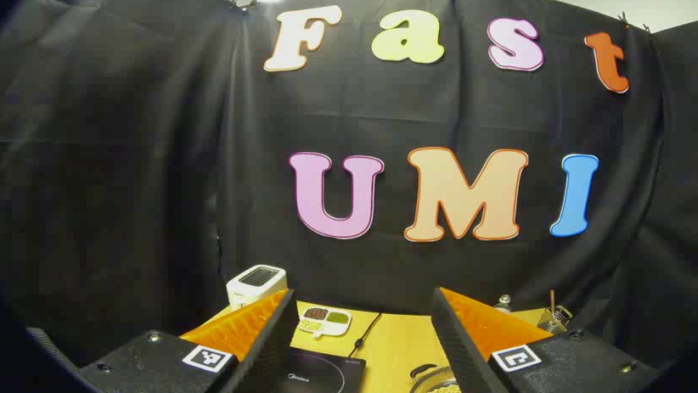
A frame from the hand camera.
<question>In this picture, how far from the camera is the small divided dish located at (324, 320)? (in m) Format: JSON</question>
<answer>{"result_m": 0.787}</answer>
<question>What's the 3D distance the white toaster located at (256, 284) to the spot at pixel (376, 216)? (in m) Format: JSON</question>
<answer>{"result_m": 0.433}</answer>
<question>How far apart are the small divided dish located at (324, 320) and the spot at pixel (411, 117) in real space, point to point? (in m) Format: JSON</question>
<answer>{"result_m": 0.764}</answer>
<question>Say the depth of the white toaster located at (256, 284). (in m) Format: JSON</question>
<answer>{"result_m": 0.725}</answer>
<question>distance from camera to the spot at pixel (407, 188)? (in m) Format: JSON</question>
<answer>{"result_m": 0.789}</answer>
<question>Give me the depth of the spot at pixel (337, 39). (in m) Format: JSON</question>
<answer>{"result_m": 0.770}</answer>
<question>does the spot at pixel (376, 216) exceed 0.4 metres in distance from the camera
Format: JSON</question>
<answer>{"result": true}</answer>
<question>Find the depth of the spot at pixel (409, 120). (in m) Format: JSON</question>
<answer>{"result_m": 0.755}</answer>
